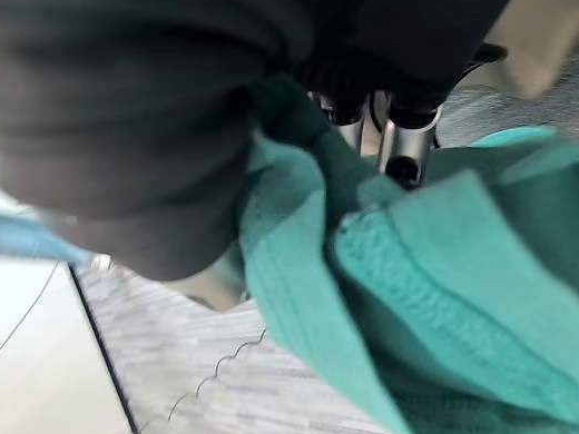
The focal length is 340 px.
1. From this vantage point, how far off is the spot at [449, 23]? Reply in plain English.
Approximately 2.8 in.
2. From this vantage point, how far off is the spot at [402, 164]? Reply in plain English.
Approximately 4.4 in.
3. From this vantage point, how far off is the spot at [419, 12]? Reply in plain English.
Approximately 2.7 in.
